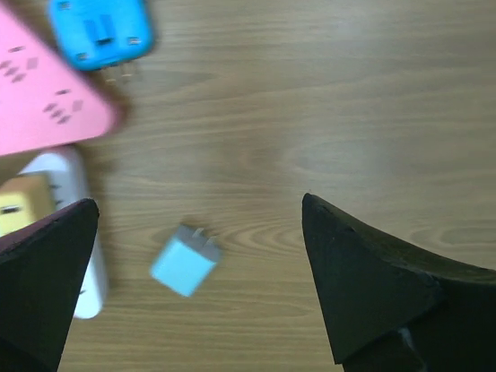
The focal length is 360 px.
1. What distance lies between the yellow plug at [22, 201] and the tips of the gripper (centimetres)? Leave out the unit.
13.7
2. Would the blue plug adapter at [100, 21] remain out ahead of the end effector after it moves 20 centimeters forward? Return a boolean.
False
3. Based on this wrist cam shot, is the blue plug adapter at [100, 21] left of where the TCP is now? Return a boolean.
True
